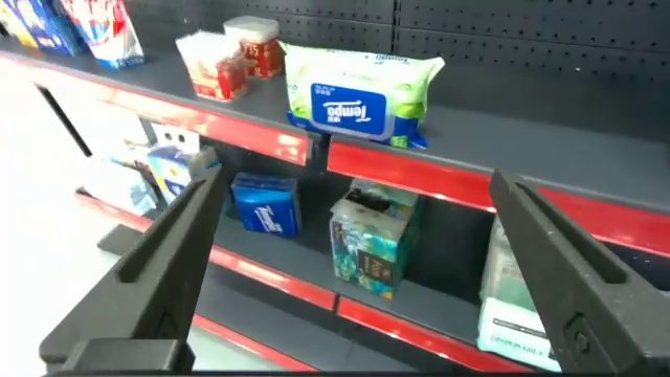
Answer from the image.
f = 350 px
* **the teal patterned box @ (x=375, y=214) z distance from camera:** 60.8 centimeters
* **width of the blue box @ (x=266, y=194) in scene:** 14.0 centimeters
